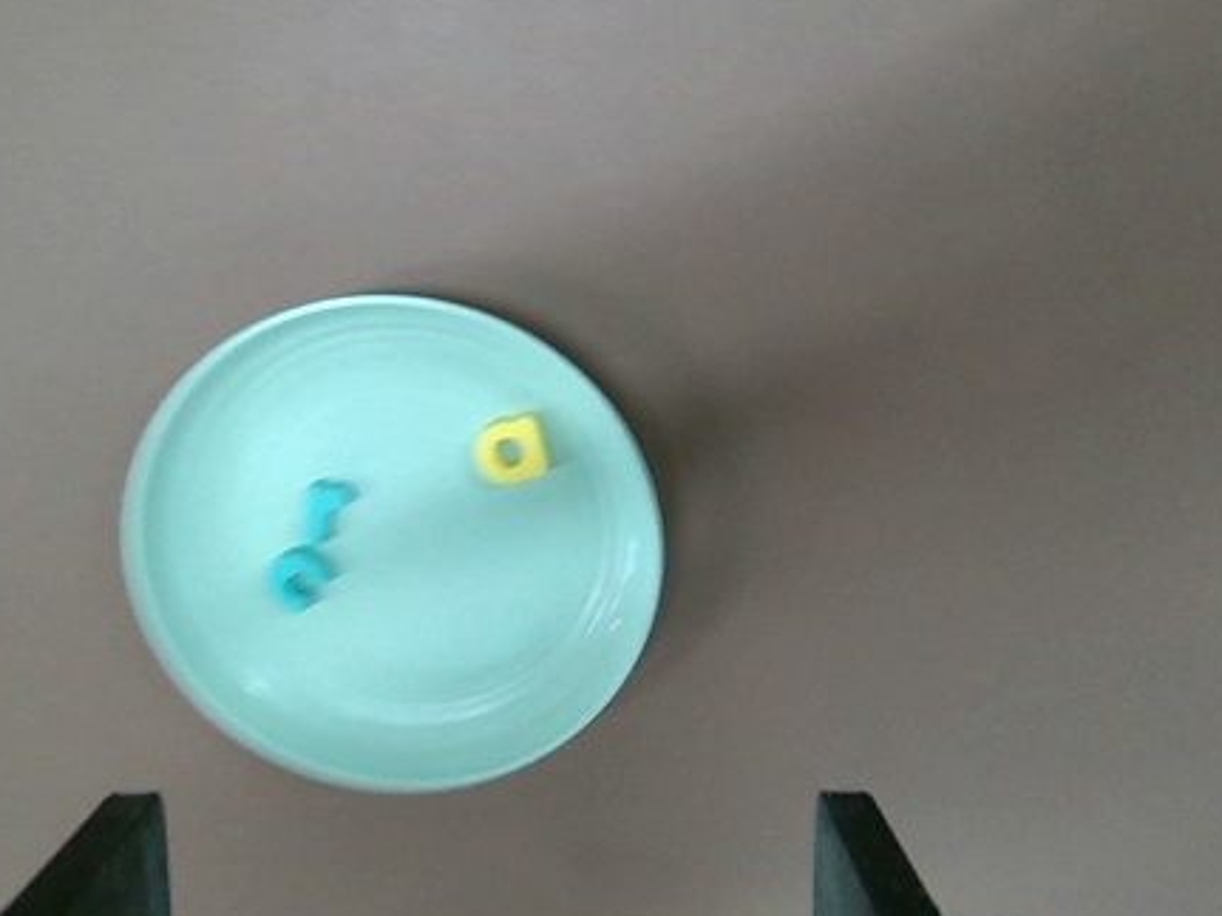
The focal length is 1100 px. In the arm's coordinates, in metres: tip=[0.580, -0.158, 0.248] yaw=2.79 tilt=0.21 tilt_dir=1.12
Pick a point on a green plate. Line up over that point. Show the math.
Green plate: pixel (483, 613)
Spot straight below the gripper: (547, 380)
Offset right in the image: about -0.028 m
Offset up in the image: about -0.098 m
Image right, in the arm's axes = (cos(yaw), sin(yaw)) = (cos(2.79), sin(2.79)) = (-0.939, 0.344)
Image up, in the arm's axes = (-sin(yaw), cos(yaw)) = (-0.344, -0.939)
Move = offset right * image right + offset up * image up = -0.028 * (-0.939, 0.344) + (-0.098) * (-0.344, -0.939) = (0.060, 0.082) m
Target = tip + move = (0.580, -0.158) + (0.060, 0.082) = (0.640, -0.076) m
Length of the move = sqrt(0.060^2 + 0.082^2) = 0.102 m
Lined up before the move (within 0.02 m)? 0.102 >= 0.02, so no
